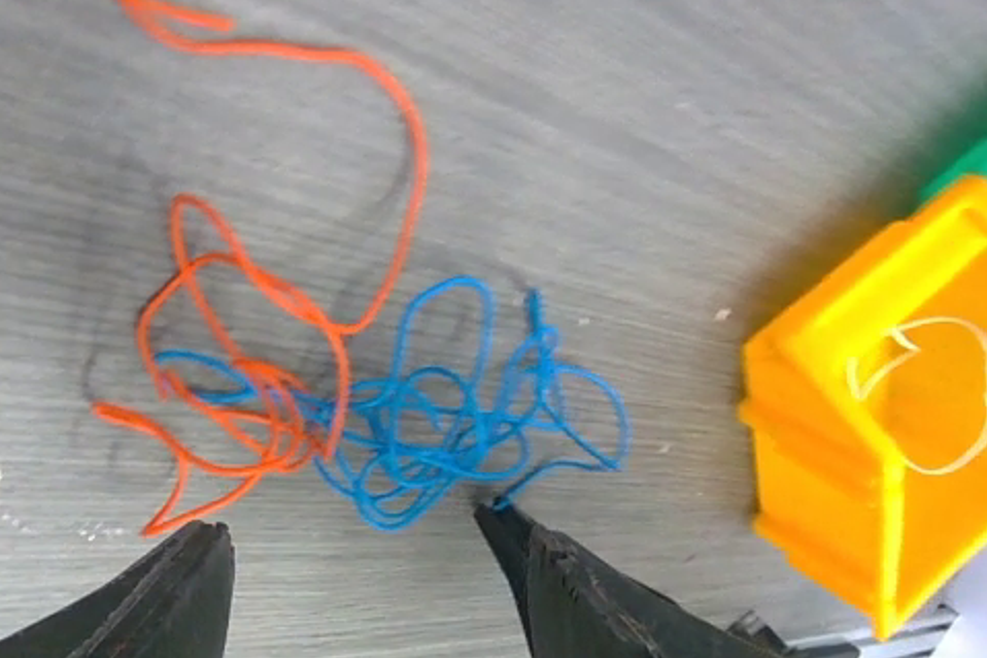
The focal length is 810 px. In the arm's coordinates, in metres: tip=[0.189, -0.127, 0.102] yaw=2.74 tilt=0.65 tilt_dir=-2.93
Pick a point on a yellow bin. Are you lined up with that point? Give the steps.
Yellow bin: pixel (899, 388)
Where the gripper would land, going straight down: (197, 366)
Offset right in the picture: about 0.369 m
Offset up in the picture: about -0.094 m
Picture right, in the arm's axes = (cos(yaw), sin(yaw)) = (cos(2.74), sin(2.74)) = (-0.920, 0.391)
Picture up, in the arm's axes = (-sin(yaw), cos(yaw)) = (-0.391, -0.920)
Move = offset right * picture right + offset up * picture up = 0.369 * (-0.920, 0.391) + (-0.094) * (-0.391, -0.920) = (-0.303, 0.231) m
New position = tip + move = (0.189, -0.127) + (-0.303, 0.231) = (-0.114, 0.104) m
Distance to move = sqrt((-0.303)^2 + 0.231^2) = 0.381 m
Lined up (within 0.02 m)? 0.381 >= 0.02, so no
